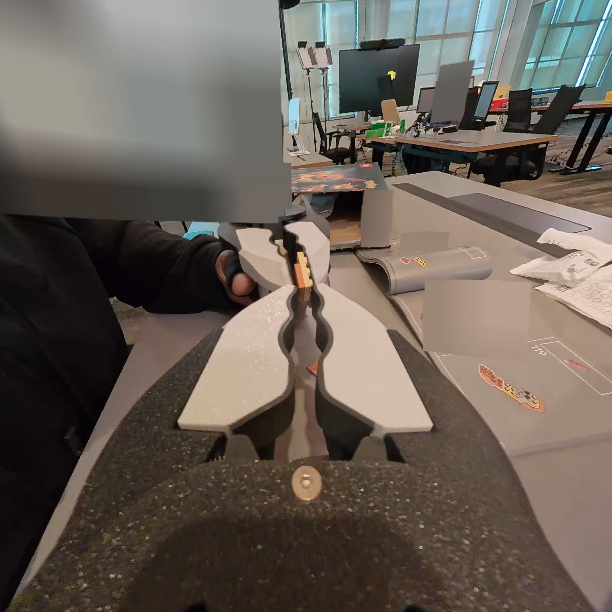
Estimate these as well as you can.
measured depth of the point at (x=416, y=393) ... 0.072 meters
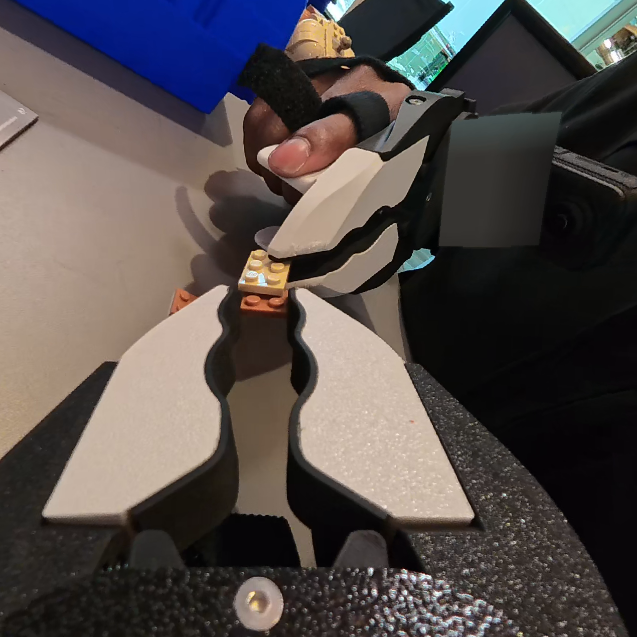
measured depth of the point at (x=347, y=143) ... 0.168 meters
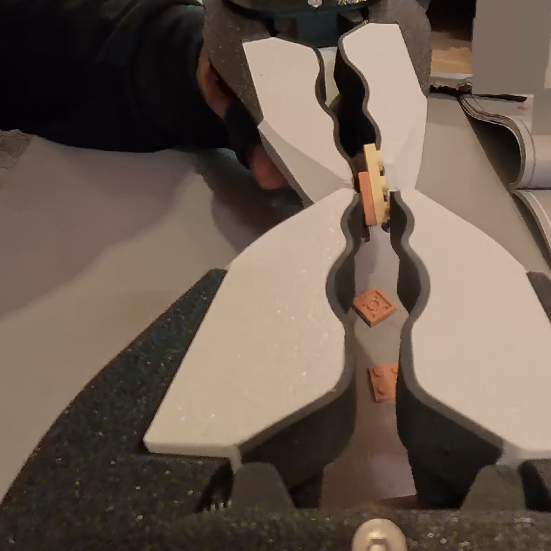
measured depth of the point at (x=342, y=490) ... 0.174 meters
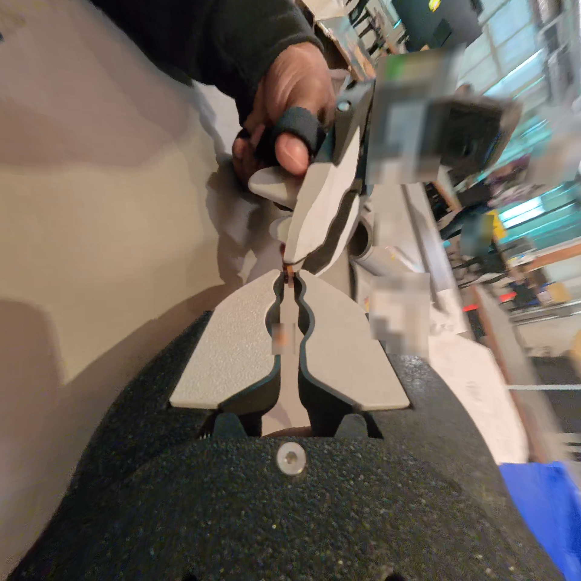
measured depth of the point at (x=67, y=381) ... 0.108 meters
